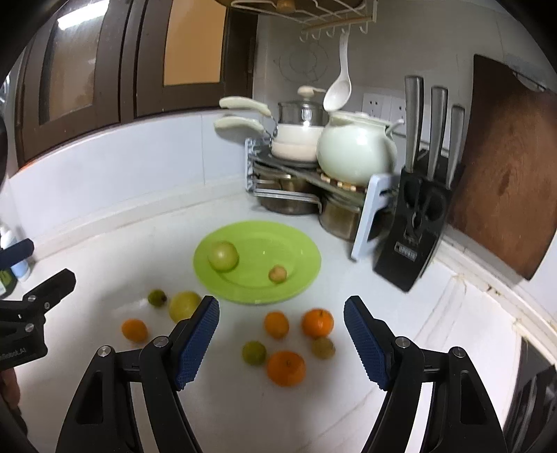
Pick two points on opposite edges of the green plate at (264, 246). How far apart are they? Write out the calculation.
True size ≈ 21.7 cm
Edges: (193, 262), (320, 262)
Size in the image = 320 − 193 = 127 px
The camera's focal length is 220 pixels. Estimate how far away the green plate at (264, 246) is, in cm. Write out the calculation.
Depth = focal length × true size ÷ size in the image = 220 × 21.7 ÷ 127 = 37.6 cm
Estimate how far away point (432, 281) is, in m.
0.354
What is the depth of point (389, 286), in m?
0.344
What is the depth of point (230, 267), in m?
0.339
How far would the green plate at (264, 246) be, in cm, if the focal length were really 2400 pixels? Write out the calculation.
Depth = focal length × true size ÷ size in the image = 2400 × 21.7 ÷ 127 = 410.1 cm
